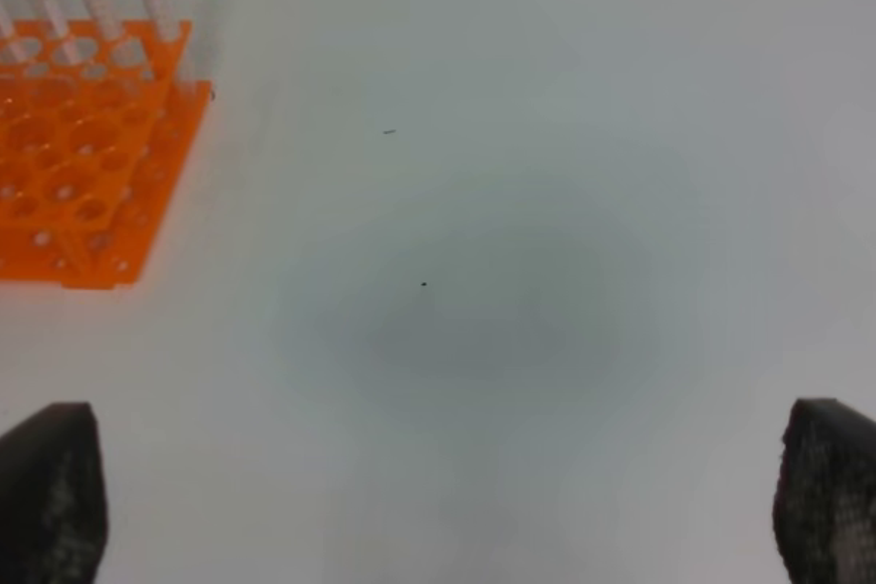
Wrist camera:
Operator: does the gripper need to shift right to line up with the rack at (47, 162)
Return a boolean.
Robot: False
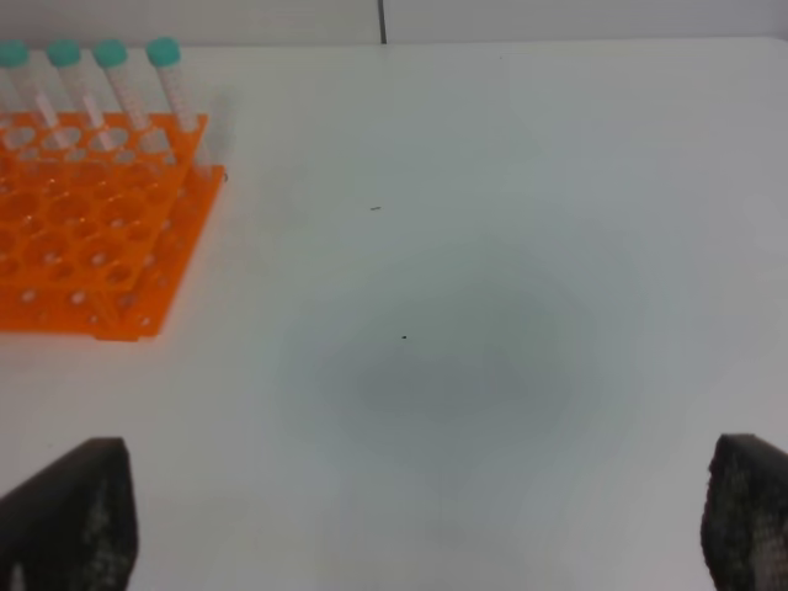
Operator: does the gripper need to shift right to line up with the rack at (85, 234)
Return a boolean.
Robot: False
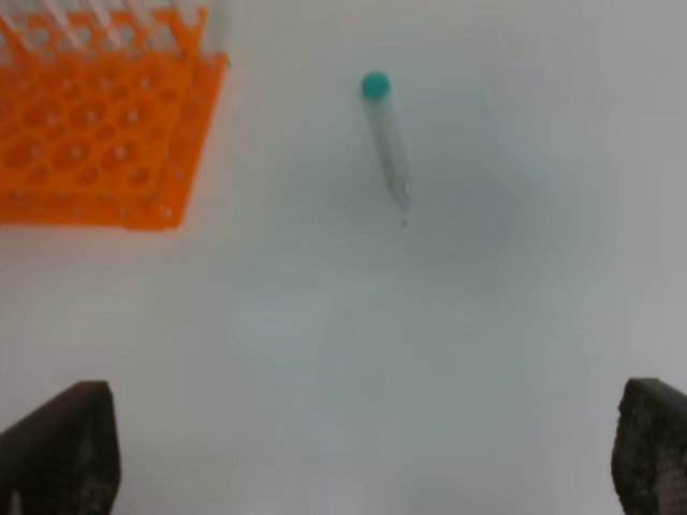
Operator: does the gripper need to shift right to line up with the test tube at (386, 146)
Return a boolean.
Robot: True
